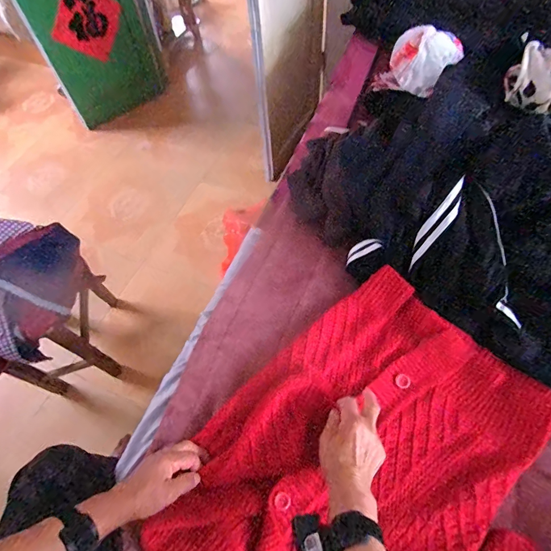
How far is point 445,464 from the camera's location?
55.1cm

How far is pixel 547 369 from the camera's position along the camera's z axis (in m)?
0.574

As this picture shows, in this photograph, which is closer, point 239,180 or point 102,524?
point 102,524

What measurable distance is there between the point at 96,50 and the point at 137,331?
163.1 centimetres

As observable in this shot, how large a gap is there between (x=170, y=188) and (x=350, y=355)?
158.1 cm

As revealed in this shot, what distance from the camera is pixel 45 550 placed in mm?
391

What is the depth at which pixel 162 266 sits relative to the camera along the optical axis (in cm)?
164.1

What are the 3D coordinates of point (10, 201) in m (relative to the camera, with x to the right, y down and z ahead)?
(-1.289, -0.358, 1.798)

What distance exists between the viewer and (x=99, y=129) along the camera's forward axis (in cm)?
212.4

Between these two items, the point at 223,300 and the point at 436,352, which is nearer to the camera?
the point at 436,352

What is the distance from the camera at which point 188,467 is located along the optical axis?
532 mm

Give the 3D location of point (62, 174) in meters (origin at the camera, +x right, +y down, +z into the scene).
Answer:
(-1.088, -0.519, 1.890)

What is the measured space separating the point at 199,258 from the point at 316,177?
979mm

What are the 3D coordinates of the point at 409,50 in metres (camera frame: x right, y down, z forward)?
(0.381, -0.639, 1.049)

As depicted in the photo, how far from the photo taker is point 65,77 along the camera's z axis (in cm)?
198.5

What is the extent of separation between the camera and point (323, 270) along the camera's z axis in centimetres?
73.8

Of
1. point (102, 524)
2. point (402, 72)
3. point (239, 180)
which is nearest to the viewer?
point (102, 524)

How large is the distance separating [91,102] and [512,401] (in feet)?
7.861

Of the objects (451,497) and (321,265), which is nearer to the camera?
(451,497)

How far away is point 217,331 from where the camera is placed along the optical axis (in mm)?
674

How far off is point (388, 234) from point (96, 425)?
1.129 m

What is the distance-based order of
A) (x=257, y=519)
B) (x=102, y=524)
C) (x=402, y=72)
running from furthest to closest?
1. (x=402, y=72)
2. (x=257, y=519)
3. (x=102, y=524)

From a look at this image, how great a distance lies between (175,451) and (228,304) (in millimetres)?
266
